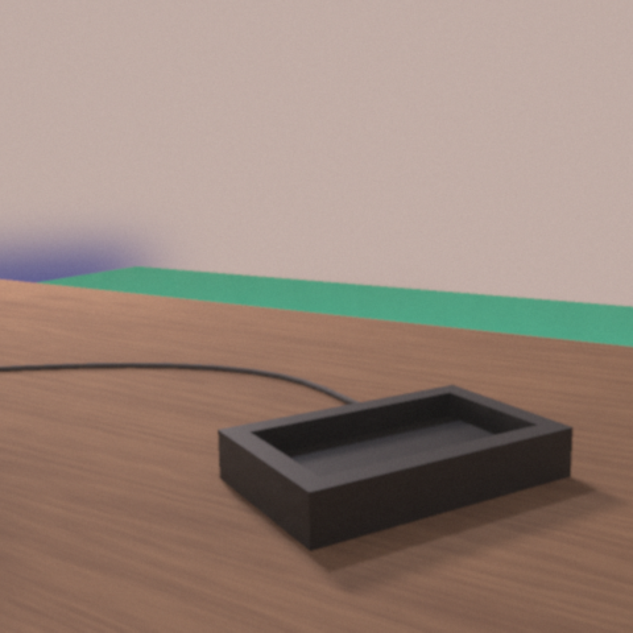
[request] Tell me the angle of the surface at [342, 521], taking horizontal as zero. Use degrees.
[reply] 90
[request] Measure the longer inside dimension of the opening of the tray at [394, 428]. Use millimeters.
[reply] 90
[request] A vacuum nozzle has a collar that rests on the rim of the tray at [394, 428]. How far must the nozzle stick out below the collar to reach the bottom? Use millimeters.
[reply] 10
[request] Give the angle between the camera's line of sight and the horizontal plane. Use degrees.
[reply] 11
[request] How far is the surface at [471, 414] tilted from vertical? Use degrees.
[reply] 0
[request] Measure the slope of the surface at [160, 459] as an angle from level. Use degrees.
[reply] 0
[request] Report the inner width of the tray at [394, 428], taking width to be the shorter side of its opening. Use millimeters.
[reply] 49
